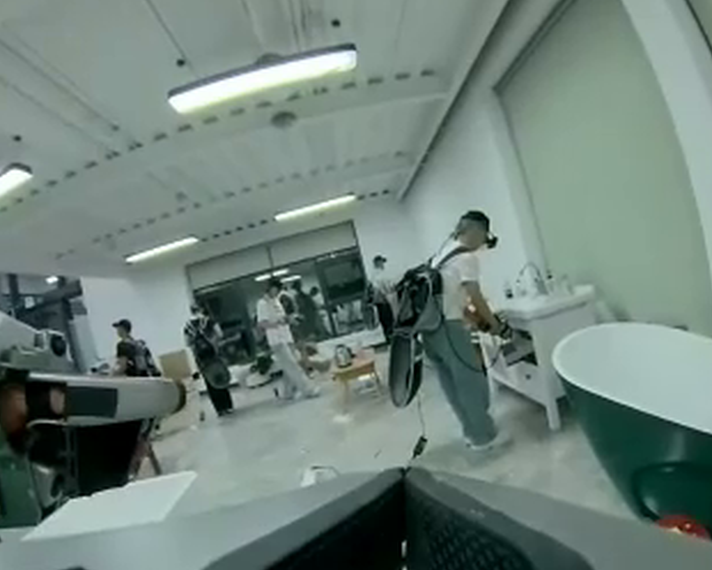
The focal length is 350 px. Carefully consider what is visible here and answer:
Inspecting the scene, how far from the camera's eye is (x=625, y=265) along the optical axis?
1695 mm

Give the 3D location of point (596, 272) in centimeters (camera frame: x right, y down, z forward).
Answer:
(159.1, -9.6, 197.6)

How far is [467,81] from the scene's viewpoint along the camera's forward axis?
274.4 cm

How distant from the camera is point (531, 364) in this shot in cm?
194.0

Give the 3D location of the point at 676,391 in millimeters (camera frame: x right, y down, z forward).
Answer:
(1283, 433, 1011)

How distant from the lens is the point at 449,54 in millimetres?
2500

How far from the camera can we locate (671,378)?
3.489 feet

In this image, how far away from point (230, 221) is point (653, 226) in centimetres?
474.8

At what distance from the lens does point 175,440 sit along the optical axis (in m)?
3.739

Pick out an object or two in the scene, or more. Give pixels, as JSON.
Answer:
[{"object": "vacuum", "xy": [680, 522]}]

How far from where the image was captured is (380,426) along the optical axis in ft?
9.012

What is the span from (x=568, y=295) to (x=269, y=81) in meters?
2.268

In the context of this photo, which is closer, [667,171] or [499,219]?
[667,171]

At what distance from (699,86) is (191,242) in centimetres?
542.3

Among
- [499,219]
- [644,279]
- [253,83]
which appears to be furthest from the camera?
[499,219]

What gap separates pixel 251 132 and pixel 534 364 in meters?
2.793

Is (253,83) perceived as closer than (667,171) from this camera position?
No

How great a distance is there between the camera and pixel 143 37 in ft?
5.404
